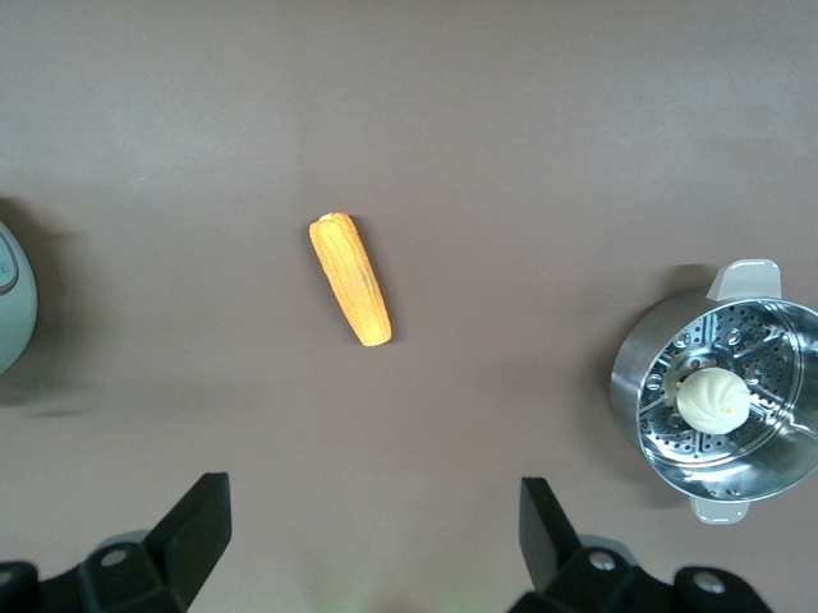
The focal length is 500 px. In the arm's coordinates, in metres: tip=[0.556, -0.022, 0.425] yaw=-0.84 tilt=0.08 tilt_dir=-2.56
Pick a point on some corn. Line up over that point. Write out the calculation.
Corn: pixel (334, 235)
Spot straight below the gripper: (403, 289)
Error right in the picture ≈ -0.072 m
Error up in the picture ≈ 0.065 m
Picture right, in the arm's axes = (cos(yaw), sin(yaw)) = (cos(-0.84), sin(-0.84)) = (0.667, -0.745)
Picture up, in the arm's axes = (-sin(yaw), cos(yaw)) = (0.745, 0.667)
Move = error right × picture right + error up × picture up = -0.072 × (0.667, -0.745) + 0.065 × (0.745, 0.667) = (0.000, 0.097) m
Target = tip + move = (0.556, -0.022) + (0.000, 0.097) = (0.556, 0.075) m
Distance to move = √(0.000² + 0.097²) = 0.097 m
Lined up to begin with (within 0.02 m)? 0.097 ≥ 0.02, so no
